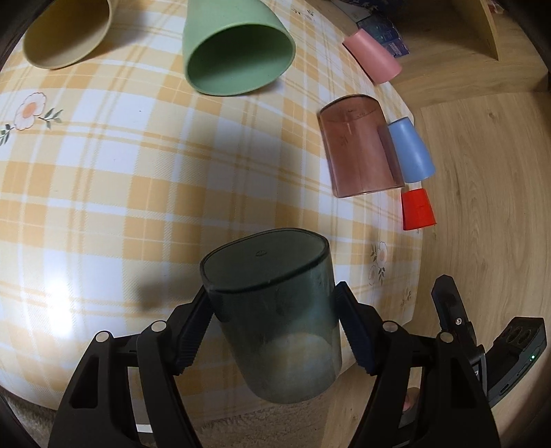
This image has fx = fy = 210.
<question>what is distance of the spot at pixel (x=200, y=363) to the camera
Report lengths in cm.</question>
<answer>12 centimetres</answer>
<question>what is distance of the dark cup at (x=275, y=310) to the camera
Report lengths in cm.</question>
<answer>8 centimetres</answer>
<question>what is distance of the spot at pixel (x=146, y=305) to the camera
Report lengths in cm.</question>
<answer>11 centimetres</answer>
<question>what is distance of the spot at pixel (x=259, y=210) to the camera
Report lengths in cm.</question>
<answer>16 centimetres</answer>
